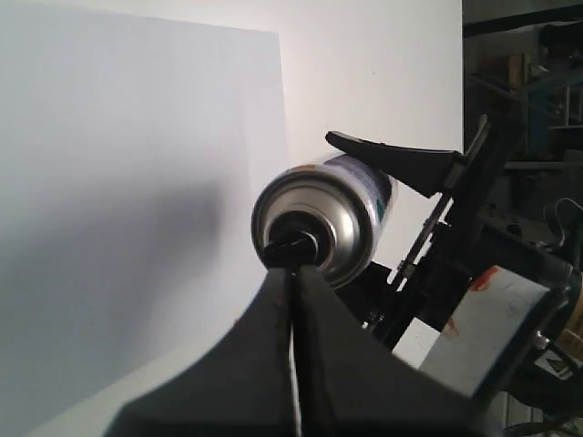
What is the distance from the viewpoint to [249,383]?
0.064m

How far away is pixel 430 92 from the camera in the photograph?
0.655 meters

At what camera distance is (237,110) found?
0.360 m

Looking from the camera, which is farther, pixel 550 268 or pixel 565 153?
pixel 565 153

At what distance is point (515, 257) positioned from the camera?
243mm

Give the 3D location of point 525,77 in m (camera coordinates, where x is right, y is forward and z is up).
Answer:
(1.658, 3.192, 0.850)

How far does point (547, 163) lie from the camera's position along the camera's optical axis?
108.42 inches

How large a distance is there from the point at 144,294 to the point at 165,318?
2.6 cm

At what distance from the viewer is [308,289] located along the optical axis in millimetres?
101

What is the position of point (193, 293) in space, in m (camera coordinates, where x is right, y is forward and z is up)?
(-0.071, 0.331, -0.070)

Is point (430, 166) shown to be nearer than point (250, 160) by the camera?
Yes

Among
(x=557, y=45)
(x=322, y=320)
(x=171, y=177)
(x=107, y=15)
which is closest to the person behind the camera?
(x=322, y=320)

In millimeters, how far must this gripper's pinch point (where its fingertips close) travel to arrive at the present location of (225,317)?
249

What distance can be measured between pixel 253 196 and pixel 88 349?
0.167 meters

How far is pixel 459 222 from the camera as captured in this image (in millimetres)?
246

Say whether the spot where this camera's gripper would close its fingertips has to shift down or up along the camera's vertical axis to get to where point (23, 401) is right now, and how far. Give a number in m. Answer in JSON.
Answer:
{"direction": "down", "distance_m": 0.076}

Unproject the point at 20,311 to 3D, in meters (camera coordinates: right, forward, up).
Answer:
(-0.141, 0.238, -0.060)

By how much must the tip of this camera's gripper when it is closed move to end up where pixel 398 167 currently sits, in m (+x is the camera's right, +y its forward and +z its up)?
(0.058, 0.127, 0.049)

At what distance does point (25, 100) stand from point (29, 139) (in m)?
0.020

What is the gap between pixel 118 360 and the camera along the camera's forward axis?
285 mm

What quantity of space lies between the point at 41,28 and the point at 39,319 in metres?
0.156

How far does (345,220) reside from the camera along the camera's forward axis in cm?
16.9

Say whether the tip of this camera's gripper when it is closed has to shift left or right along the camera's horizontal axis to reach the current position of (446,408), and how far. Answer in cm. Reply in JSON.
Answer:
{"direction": "right", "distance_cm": 1.8}

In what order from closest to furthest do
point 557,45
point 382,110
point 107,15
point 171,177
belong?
point 107,15 → point 171,177 → point 382,110 → point 557,45

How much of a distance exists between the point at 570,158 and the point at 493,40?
110.6cm

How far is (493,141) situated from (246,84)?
20.7 centimetres

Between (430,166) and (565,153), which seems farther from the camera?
(565,153)
